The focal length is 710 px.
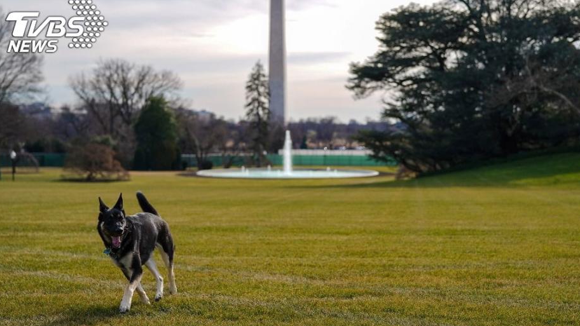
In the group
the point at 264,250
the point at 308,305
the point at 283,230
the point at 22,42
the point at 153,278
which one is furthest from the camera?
the point at 22,42

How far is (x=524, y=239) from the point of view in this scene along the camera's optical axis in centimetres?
1419

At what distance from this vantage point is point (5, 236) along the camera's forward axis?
14695mm

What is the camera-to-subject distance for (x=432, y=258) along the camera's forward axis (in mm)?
11643

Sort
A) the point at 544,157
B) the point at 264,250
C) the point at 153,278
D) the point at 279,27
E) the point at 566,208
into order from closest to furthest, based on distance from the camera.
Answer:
the point at 153,278
the point at 264,250
the point at 566,208
the point at 544,157
the point at 279,27

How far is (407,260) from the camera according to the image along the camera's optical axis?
11356mm

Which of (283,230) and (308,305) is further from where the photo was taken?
(283,230)

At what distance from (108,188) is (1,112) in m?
29.8

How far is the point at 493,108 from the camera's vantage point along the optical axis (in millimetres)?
45838

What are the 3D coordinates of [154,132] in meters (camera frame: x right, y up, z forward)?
(-14.44, 3.25, 76.06)

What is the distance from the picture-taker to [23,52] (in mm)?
59446

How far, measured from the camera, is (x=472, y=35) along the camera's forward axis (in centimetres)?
5029

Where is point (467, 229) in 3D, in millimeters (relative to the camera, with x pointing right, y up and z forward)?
(3997, -1487, 16050)

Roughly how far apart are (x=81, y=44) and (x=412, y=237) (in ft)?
85.7

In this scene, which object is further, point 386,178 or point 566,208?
point 386,178

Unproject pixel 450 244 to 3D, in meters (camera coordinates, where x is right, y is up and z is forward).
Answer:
(3.03, -1.53, 13.45)

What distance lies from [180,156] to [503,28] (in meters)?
42.2

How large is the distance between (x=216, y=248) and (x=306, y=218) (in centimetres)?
627

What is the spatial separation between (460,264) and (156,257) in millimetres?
4995

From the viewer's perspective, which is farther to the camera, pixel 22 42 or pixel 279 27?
pixel 279 27

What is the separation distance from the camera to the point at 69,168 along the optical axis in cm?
5333

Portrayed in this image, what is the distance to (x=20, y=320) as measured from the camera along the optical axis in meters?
7.42

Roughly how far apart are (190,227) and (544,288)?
32.2ft
